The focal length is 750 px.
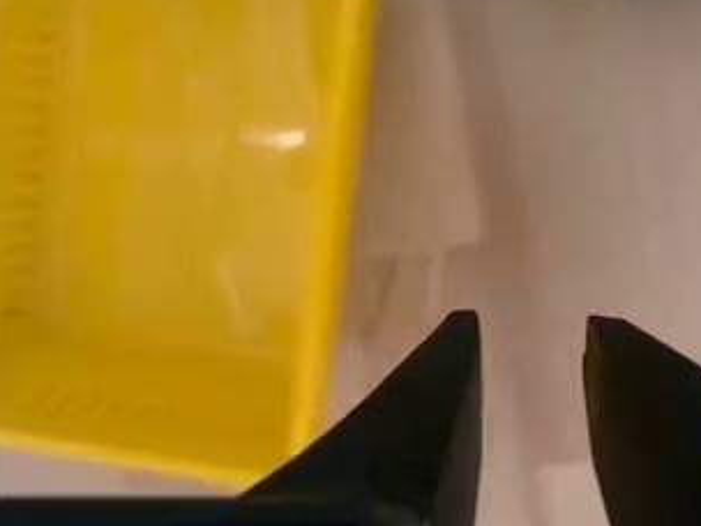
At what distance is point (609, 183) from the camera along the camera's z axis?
23.0 cm

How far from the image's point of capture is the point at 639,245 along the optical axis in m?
0.232

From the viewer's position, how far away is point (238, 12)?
242 mm

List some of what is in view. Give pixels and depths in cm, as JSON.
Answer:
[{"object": "yellow slotted plastic basket", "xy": [116, 158], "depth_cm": 25.9}]

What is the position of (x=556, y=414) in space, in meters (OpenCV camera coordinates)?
(0.070, 0.051, 0.248)

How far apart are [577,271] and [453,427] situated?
17.9 cm

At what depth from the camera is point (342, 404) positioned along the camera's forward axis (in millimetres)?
261

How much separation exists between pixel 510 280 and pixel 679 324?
0.188ft

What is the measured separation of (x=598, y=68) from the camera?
22.5 centimetres

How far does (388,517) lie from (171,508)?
0.042ft

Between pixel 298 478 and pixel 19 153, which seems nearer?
pixel 298 478

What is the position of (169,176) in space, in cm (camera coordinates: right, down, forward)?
(-5.8, -2.9, 25.6)

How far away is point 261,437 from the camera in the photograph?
21.2 centimetres

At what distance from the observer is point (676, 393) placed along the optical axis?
2.94 inches

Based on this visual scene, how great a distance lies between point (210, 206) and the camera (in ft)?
0.837

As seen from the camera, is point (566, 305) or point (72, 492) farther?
point (72, 492)

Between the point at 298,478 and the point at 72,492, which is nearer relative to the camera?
the point at 298,478

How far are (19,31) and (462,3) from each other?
5.29 inches
